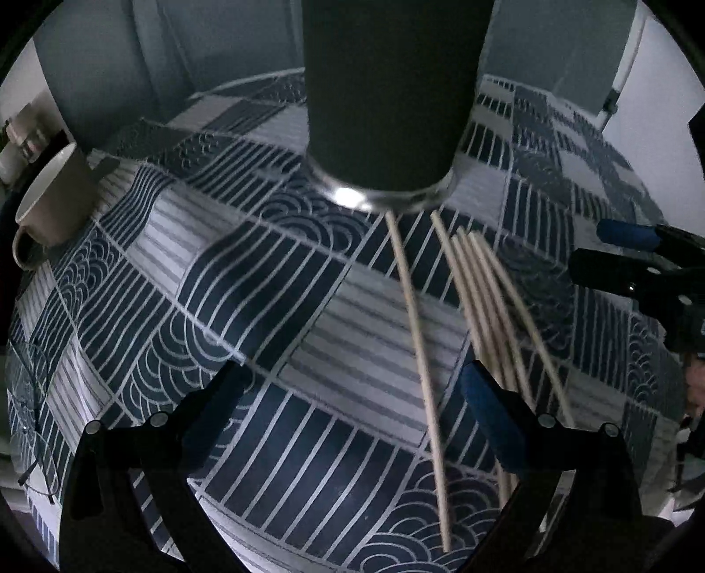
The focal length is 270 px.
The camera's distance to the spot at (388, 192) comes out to 16.1cm.
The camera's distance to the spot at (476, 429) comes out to 11.0cm.
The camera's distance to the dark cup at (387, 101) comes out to 10.6cm.
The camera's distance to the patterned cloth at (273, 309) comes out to 13.5cm.
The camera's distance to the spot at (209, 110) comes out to 24.1cm.
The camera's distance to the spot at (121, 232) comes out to 15.7cm.
